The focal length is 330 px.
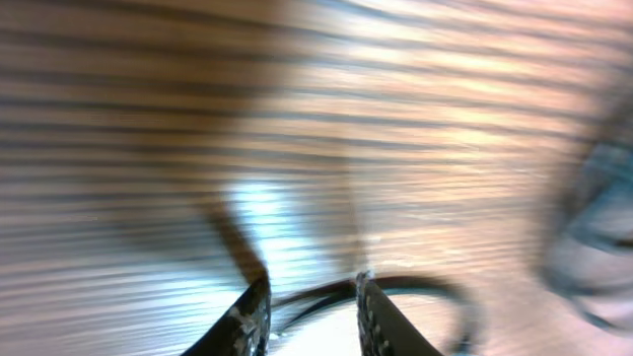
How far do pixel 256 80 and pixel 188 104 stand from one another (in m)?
0.013

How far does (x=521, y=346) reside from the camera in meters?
0.183

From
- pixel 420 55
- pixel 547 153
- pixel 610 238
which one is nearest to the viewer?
pixel 420 55

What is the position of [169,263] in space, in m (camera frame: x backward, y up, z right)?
(-0.081, -0.021, -0.036)

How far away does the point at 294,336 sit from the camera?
0.381 feet

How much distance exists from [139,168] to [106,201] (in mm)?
11

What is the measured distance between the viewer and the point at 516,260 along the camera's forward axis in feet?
0.406

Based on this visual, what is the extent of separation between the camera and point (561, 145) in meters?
0.092

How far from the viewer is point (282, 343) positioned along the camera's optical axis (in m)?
0.117

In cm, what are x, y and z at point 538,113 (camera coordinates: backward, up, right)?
(-8.2, 1.6, 5.6)

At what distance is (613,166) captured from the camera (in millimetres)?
104

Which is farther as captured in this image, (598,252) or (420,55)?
(598,252)

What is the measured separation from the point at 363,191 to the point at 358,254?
2.4cm

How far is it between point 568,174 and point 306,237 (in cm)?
8.3

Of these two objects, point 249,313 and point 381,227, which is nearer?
point 249,313

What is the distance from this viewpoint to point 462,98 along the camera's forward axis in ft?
0.243

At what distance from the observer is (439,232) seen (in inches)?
3.99

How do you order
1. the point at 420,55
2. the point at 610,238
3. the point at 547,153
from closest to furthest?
the point at 420,55 → the point at 547,153 → the point at 610,238

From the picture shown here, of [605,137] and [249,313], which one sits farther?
[605,137]

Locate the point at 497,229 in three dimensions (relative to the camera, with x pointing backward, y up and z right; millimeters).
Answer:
(-108, -17, 60)

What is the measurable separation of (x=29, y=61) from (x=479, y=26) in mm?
78

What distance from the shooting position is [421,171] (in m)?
0.084

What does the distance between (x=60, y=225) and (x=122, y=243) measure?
0.012 m
